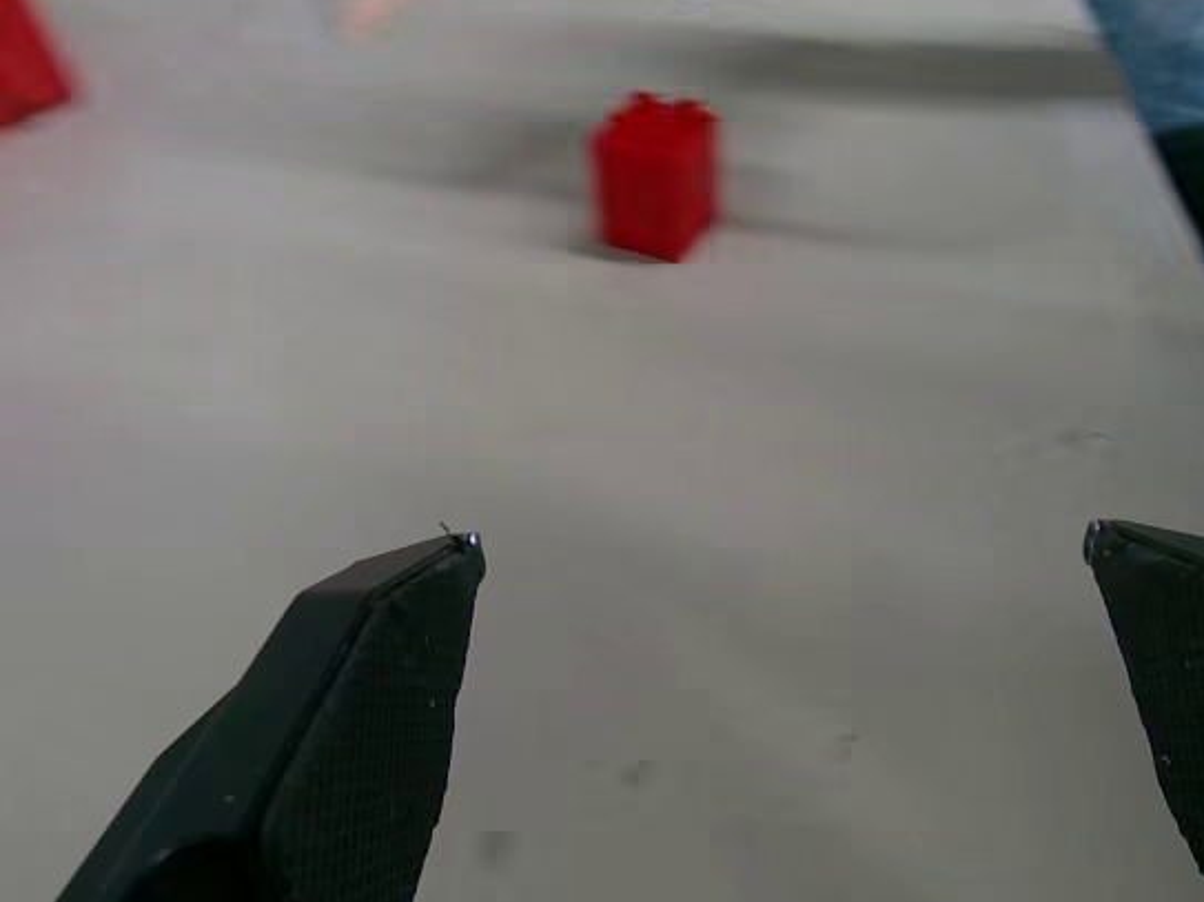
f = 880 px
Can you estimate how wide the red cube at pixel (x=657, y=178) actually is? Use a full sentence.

A gripper closing on the red cube at pixel (x=657, y=178) needs an opening of about 1.7 in.

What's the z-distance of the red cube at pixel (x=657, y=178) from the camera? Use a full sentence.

Looking through the camera, the red cube at pixel (x=657, y=178) is about 10.5 in away.

